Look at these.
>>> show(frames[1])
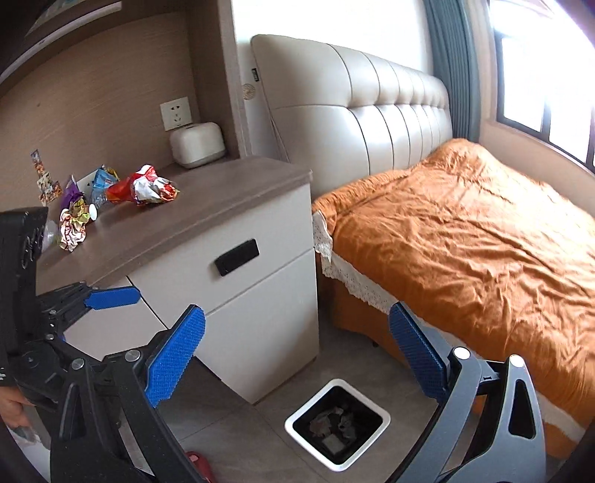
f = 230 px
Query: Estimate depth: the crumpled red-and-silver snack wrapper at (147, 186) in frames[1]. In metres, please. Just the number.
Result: 0.306
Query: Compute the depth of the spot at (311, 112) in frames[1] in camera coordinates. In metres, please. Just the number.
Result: 0.581
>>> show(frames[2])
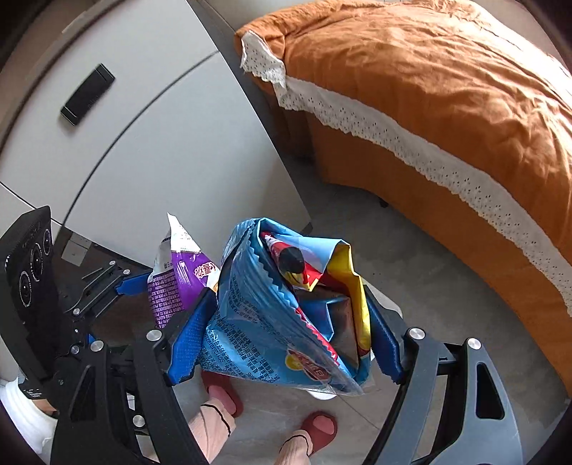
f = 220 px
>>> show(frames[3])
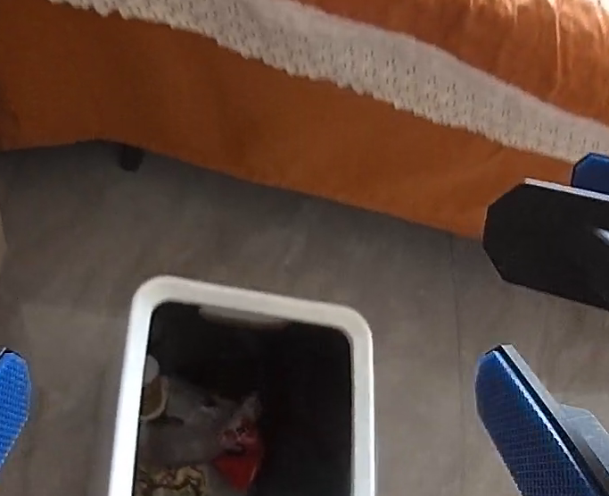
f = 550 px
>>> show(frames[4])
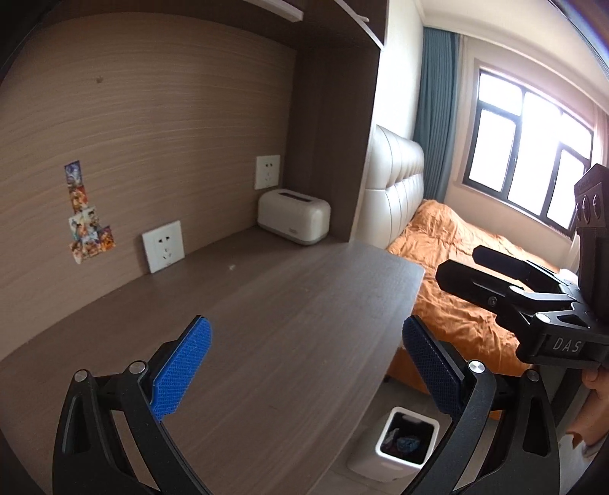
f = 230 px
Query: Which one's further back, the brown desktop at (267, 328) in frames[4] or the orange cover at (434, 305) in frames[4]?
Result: orange cover
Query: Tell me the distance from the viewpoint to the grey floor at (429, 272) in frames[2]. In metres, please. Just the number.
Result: 0.546
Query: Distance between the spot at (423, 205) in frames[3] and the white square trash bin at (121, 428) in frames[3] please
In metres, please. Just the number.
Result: 0.496
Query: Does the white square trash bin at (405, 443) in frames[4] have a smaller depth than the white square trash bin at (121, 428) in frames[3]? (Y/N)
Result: N
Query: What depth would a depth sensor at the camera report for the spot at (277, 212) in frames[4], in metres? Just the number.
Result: 0.536
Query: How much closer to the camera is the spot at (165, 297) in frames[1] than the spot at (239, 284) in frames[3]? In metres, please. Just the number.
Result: 0.479
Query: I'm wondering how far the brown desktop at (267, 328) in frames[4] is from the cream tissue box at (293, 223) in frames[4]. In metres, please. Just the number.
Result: 0.267
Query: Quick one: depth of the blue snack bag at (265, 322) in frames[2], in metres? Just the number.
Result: 0.076
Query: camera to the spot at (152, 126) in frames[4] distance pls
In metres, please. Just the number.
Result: 0.277
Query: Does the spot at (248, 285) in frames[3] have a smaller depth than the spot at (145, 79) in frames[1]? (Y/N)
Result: N
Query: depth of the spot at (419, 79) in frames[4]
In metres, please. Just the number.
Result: 1.594
